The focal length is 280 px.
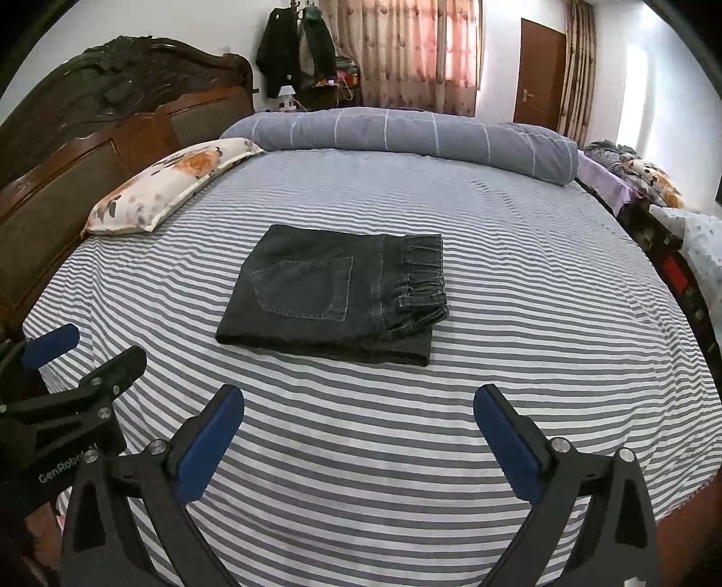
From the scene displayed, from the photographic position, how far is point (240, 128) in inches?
37.71

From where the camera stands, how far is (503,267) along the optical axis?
438mm

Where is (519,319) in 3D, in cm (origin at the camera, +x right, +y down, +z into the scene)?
(23.3, 2.0, 35.7)

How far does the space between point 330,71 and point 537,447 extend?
2.588 m

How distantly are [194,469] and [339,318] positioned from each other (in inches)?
11.11

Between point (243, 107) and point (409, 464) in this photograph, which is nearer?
point (409, 464)

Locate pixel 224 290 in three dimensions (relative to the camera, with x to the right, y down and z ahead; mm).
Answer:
(-213, -25, 398)

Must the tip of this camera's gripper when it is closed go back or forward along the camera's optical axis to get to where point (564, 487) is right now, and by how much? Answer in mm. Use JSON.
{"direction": "back", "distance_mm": 83}

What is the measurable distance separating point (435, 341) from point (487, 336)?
0.076 m

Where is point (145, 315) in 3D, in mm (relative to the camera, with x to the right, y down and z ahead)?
(-358, 15, 360)

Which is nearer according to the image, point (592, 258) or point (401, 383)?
point (401, 383)

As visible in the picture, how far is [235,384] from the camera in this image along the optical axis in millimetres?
291

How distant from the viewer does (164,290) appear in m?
0.398

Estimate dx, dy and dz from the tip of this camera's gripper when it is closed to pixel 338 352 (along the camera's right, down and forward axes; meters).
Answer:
(-0.026, 0.018, 0.193)

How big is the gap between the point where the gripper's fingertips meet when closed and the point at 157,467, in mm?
97

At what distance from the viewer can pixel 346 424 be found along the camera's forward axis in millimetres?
266

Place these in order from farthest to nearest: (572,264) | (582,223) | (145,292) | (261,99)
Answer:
1. (261,99)
2. (582,223)
3. (572,264)
4. (145,292)

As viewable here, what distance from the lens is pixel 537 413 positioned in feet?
0.845

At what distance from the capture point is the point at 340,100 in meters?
2.162

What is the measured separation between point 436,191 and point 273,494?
0.712 meters

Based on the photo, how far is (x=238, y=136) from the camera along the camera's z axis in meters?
0.955

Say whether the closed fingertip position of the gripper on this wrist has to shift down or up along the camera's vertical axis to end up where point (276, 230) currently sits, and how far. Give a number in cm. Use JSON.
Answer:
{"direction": "up", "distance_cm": 17.1}

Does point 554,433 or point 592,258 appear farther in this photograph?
point 592,258

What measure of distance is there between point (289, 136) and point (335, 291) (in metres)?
0.914

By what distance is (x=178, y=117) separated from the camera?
889 millimetres

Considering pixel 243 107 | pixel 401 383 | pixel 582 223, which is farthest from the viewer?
pixel 243 107

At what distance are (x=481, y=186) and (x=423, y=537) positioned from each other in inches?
33.21
